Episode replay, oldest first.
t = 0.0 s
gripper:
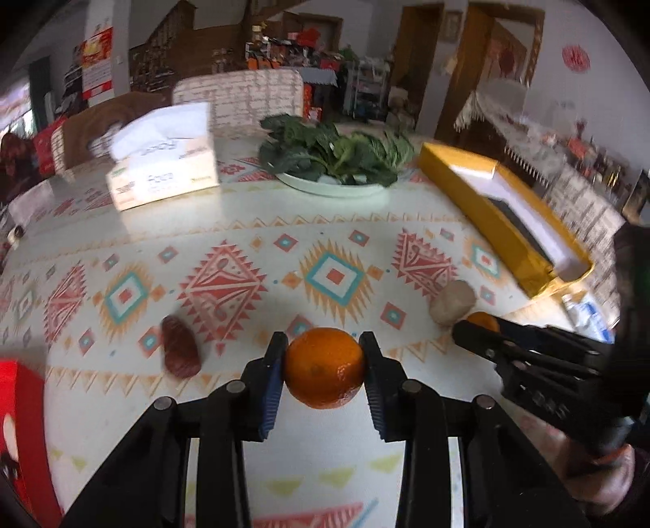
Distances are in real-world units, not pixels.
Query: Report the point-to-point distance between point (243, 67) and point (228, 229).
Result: Approximately 2430 mm.
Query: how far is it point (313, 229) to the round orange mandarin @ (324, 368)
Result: Roughly 166 mm.
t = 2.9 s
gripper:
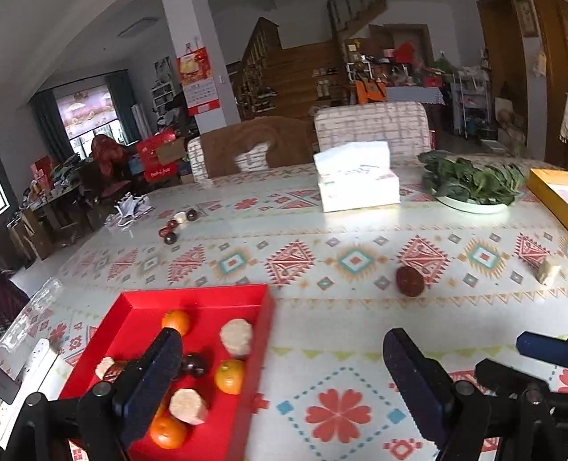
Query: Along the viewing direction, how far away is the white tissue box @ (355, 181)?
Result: About 436 mm.
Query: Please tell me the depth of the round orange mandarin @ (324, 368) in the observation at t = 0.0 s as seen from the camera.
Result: Approximately 90 mm.
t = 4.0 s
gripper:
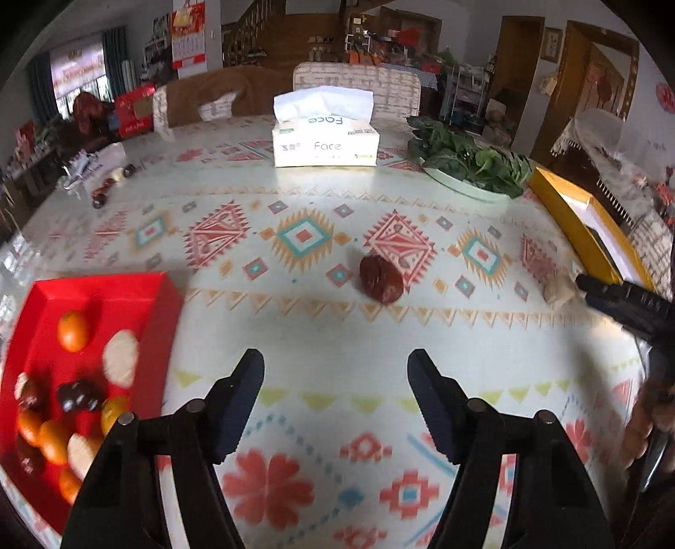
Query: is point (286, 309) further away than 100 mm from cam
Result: yes
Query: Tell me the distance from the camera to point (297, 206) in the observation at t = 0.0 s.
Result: Point (297, 206) in the observation at t = 0.0 s sits about 259 mm away.
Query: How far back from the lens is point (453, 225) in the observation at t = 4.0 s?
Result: Roughly 262 mm from the viewpoint.
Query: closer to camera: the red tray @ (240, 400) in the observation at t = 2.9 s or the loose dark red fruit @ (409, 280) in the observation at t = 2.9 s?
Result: The red tray is closer.
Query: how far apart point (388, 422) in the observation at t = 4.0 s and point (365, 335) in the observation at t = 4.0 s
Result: Close to 61 mm.
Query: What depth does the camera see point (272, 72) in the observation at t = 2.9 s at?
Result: Its depth is about 3583 mm.
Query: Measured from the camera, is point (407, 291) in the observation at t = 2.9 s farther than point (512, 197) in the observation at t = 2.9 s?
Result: no
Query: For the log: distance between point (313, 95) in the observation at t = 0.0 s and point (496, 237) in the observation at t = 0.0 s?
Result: Roughly 3244 mm.
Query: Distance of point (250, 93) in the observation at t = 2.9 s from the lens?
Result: 3399 mm from the camera.
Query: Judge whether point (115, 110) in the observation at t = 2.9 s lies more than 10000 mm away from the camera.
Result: no
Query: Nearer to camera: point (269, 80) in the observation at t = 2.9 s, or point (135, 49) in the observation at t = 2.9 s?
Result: Looks like point (269, 80) in the observation at t = 2.9 s.
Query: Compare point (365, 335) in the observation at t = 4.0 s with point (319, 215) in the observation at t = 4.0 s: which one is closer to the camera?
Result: Closer: point (365, 335) in the observation at t = 4.0 s
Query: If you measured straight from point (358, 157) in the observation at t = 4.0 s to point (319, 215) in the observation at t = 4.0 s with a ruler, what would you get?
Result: Close to 120 mm.
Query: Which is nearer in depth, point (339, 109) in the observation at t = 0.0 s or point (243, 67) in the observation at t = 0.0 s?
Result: Point (243, 67) in the observation at t = 0.0 s, I think.
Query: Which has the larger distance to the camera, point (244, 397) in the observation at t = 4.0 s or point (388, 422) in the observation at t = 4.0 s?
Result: My answer is point (388, 422) in the observation at t = 4.0 s.
